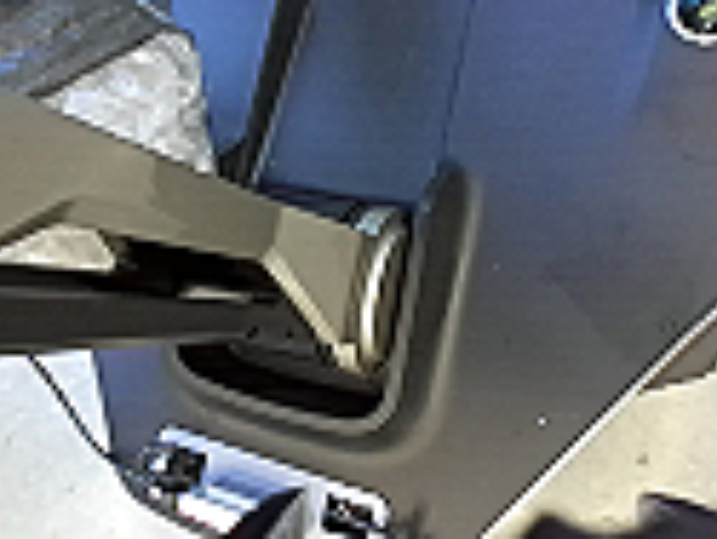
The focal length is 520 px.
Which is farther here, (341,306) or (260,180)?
(260,180)

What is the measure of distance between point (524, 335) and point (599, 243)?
8.5 centimetres

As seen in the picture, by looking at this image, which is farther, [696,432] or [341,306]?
[696,432]

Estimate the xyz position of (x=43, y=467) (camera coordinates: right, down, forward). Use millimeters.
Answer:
(-553, 350, 959)

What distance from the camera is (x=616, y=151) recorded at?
36.0cm

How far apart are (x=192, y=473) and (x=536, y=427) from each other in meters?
0.30

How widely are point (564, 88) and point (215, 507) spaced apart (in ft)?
1.43

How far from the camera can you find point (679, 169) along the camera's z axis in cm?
34.7

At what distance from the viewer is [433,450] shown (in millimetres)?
389

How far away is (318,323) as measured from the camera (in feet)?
1.01

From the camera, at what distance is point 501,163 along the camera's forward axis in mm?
384

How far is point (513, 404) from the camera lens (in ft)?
1.22

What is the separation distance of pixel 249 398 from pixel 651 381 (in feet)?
1.01

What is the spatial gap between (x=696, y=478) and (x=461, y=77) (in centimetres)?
52.6

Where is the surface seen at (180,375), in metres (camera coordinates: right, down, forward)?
(-0.160, 0.096, 0.484)

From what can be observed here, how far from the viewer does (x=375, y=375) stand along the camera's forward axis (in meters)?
0.38

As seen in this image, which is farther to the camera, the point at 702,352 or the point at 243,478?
the point at 243,478

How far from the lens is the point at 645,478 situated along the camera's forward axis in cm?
58.8

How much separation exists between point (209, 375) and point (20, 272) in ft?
0.93

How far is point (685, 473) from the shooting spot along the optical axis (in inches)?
22.52

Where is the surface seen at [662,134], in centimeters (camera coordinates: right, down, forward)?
(21.5, -9.6, 35.2)
